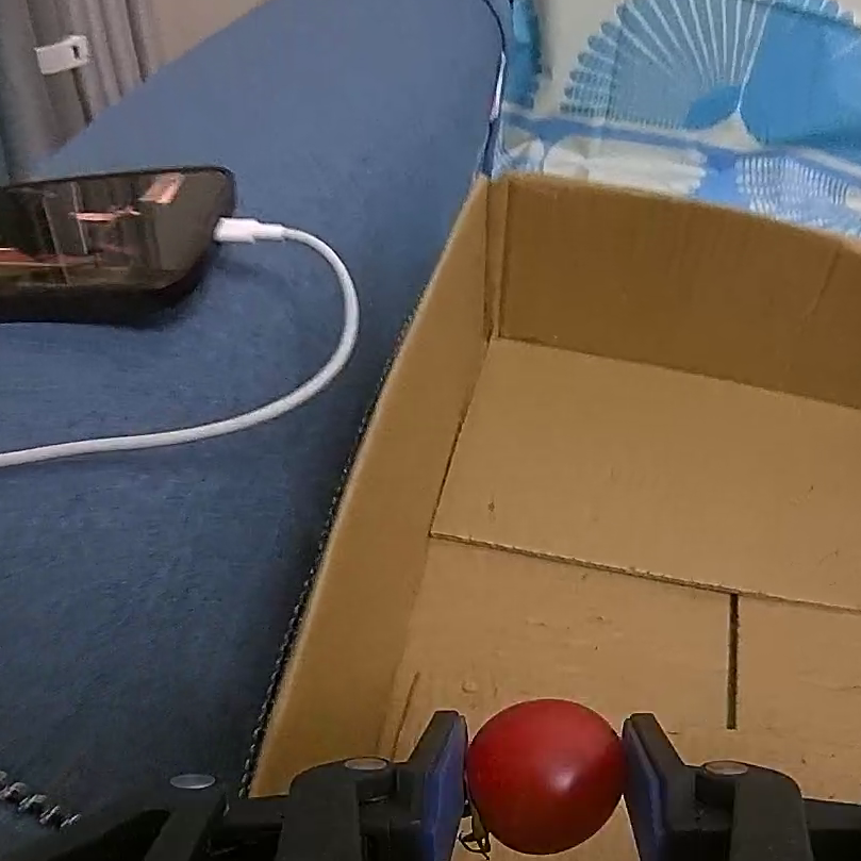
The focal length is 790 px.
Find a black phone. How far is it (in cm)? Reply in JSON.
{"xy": [112, 248], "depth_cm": 22.1}
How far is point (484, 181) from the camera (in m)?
0.329
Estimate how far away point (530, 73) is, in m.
0.555
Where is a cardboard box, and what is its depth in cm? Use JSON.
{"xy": [792, 494], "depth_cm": 37.2}
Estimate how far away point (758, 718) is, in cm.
30.7
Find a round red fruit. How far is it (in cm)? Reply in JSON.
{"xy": [544, 767], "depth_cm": 12.9}
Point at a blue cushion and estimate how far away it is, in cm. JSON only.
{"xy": [77, 633], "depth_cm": 18.3}
